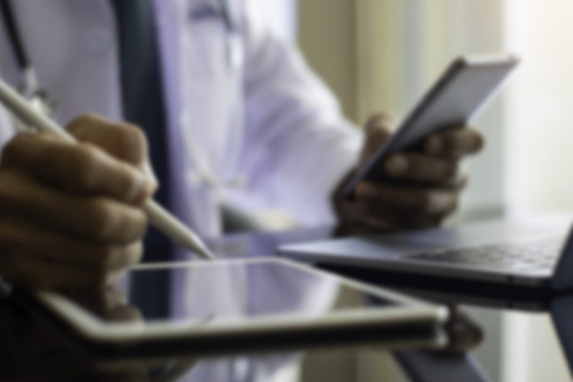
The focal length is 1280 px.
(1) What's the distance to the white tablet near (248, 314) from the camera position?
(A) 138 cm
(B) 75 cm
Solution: B
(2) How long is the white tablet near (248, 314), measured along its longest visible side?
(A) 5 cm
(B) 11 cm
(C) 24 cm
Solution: C
